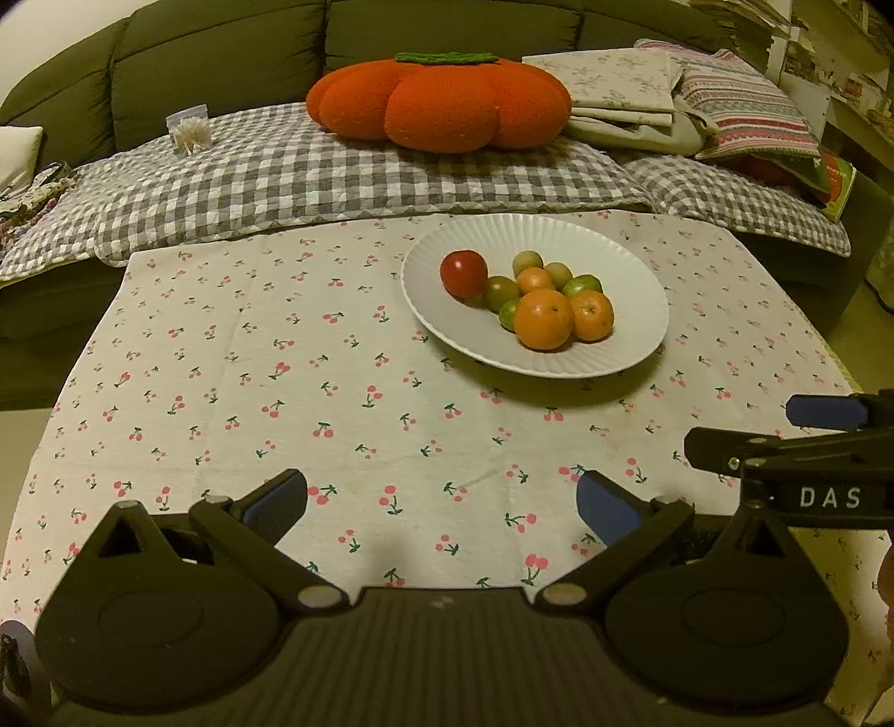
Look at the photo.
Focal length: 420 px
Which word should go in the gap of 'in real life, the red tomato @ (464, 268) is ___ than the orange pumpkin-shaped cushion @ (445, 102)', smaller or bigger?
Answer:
smaller
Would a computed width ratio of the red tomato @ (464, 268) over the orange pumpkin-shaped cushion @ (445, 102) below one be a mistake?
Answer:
no
